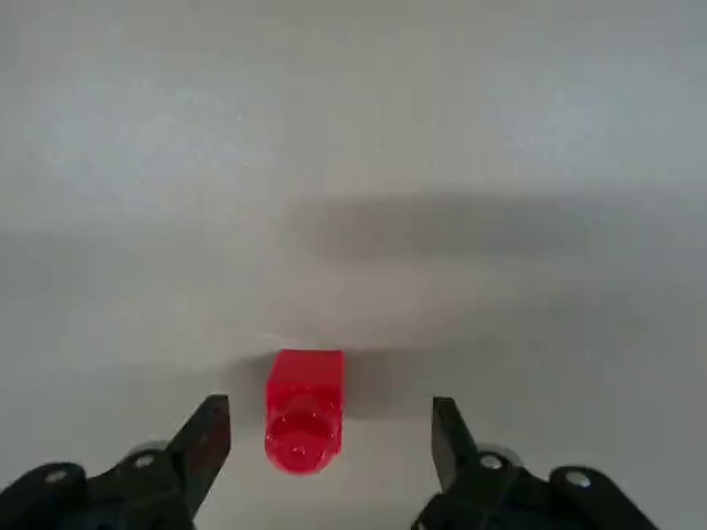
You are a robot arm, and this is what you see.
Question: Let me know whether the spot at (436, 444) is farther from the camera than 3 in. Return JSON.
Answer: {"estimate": true}

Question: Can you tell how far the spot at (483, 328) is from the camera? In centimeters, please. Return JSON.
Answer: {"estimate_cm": 20.2}

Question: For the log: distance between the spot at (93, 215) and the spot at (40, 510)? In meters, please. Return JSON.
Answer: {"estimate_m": 0.130}

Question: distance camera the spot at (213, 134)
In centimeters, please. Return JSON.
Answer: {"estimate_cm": 17.9}

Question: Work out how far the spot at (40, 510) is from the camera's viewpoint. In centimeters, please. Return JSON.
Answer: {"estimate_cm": 8.7}

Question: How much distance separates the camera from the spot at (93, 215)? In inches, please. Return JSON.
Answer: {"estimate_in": 7.2}

